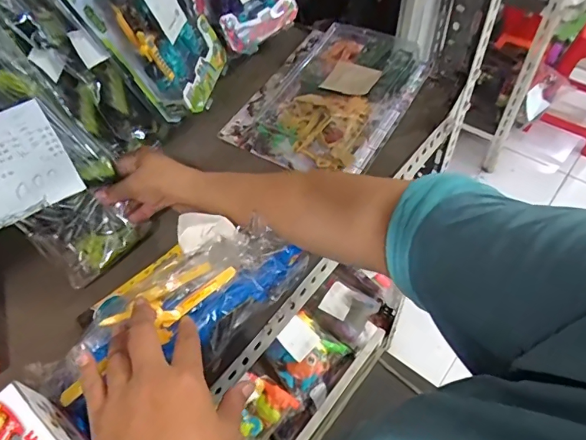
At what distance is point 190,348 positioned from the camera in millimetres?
324

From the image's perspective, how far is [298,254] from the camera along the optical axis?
43.9 cm

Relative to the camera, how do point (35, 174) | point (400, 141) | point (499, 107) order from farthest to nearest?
point (499, 107) > point (400, 141) > point (35, 174)

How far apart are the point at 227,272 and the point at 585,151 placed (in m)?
1.902

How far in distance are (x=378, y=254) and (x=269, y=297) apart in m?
0.124

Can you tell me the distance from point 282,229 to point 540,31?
1422 millimetres

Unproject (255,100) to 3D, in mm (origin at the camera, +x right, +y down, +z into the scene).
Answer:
(-57, -182, 670)

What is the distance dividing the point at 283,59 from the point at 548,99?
4.380ft

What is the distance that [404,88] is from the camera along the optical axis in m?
0.657

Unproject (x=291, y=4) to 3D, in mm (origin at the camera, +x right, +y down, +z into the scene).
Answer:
(-2, -345, 704)

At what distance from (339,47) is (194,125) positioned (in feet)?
0.804

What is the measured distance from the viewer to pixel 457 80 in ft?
2.109

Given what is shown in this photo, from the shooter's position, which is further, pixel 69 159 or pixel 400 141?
pixel 400 141

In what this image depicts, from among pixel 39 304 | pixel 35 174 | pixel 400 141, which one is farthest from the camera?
pixel 400 141

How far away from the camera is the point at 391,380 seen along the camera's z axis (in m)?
1.082

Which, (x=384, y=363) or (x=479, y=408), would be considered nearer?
(x=479, y=408)

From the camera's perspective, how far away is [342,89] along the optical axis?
1.939ft

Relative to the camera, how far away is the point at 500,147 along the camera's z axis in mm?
1768

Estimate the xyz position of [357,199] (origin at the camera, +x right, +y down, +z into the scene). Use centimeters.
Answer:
(5.4, -1.8, 37.1)

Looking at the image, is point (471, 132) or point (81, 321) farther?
point (471, 132)

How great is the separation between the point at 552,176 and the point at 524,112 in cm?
40.3

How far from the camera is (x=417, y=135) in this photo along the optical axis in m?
0.627

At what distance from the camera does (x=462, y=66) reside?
0.616m
